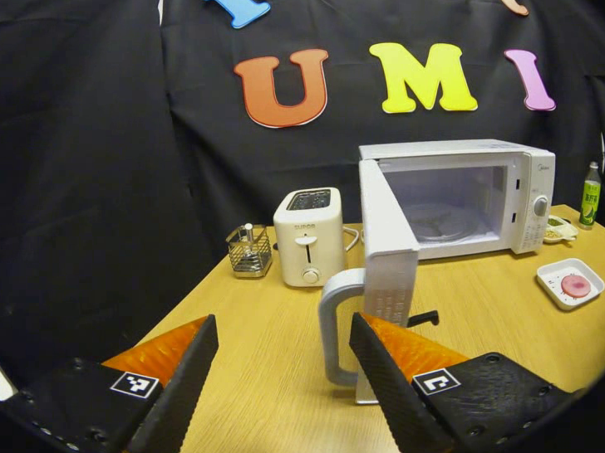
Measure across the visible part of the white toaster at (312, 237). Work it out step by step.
Physical size ≈ 11.9 cm
Edges: (276, 240), (343, 235)
Apparent size = √((343 - 276)² + (240 - 235)²) = 67 px
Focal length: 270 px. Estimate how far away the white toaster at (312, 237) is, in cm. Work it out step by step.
Depth = focal length × physical size / apparent size = 270 × 11.9 / 67 = 48.0 cm
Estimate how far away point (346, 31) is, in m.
0.711
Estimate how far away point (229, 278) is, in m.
0.566
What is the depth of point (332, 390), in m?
0.254
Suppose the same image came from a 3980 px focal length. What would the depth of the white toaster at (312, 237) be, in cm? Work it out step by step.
Depth = focal length × physical size / apparent size = 3980 × 11.9 / 67 = 706.9 cm
